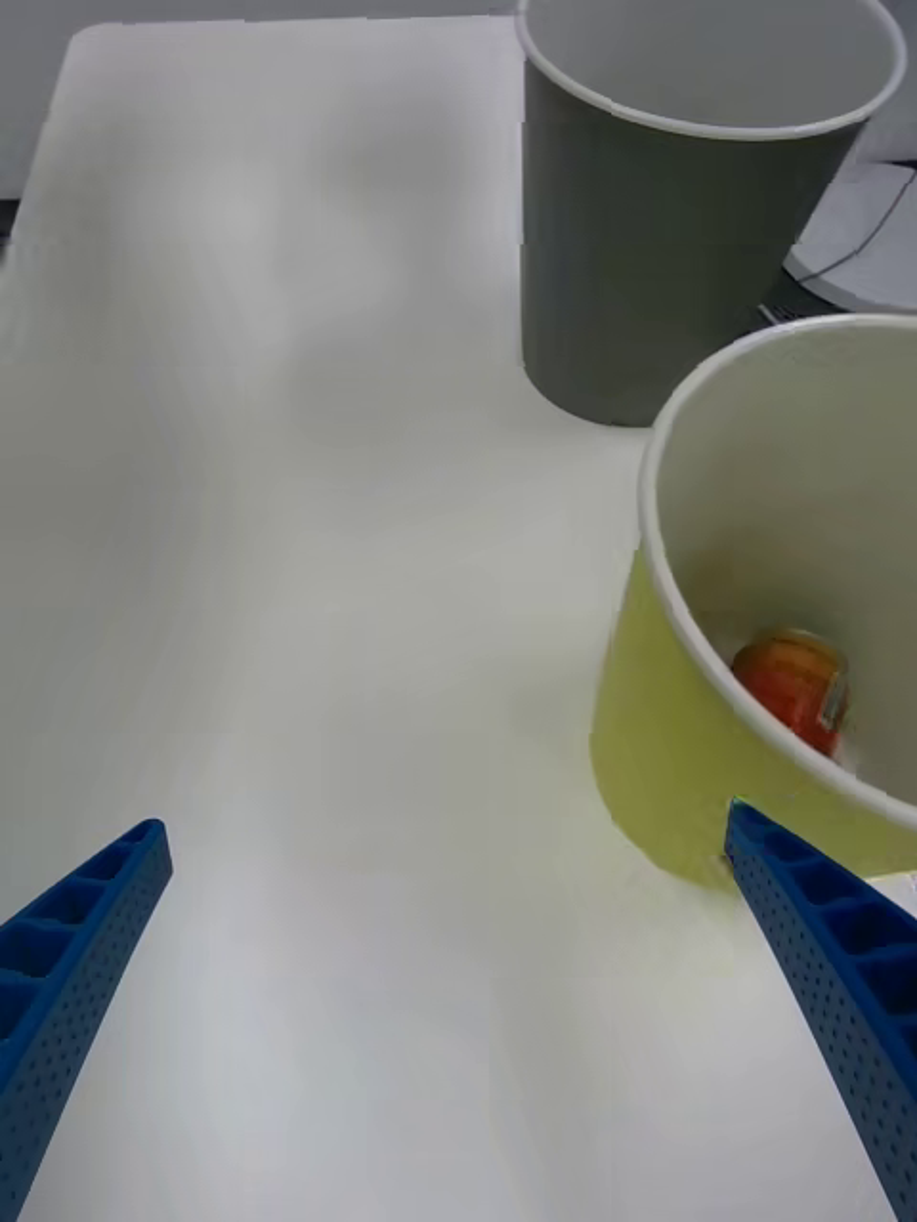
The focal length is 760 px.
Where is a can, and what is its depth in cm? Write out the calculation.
Pixel: (793, 692)
Endpoints: (759, 638), (841, 720)
Size in pixels = √((841 - 759)² + (720 - 638)²) = 116 px
Physical size ≈ 6.2 cm
Depth = focal length · physical size / size in pixels = 760 · 6.2 / 116 = 40.6 cm
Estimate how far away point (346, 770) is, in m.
0.445
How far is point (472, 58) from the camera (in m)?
0.853
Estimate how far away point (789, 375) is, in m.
0.306
